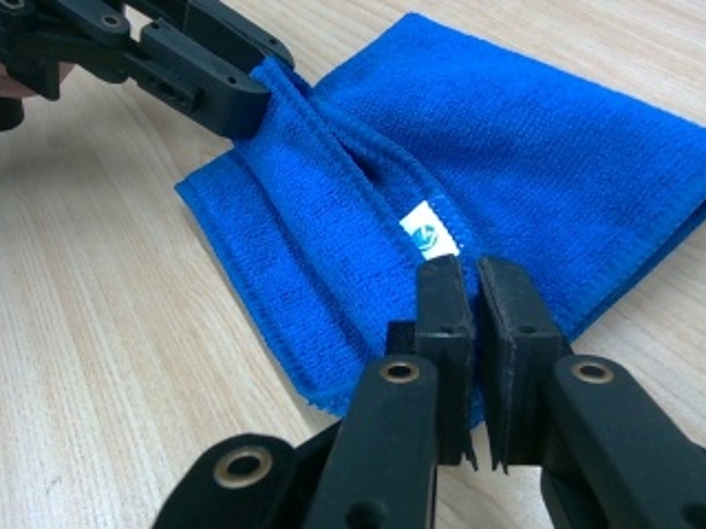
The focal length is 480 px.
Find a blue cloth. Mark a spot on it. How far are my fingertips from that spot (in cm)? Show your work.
Where the fingertips would meet: at (462, 292), depth ≈ 11.2 cm
Blue cloth: at (568, 179), depth ≈ 13.9 cm
Ahead = object depth − fingertip depth = 13.9 − 11.2 = 2.7 cm
Right of the fingertips ≈ 3.3 cm
Down from the fingertips ≈ -3.1 cm
Straight-line distance = √(ahead² + right² + down²) = √(2.7² + 3.3² + (-3.1)²) = 5.3 cm
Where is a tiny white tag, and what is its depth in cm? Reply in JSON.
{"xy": [424, 225], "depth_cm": 12.7}
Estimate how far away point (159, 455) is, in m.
0.138
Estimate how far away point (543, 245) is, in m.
0.129
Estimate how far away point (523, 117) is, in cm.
15.6
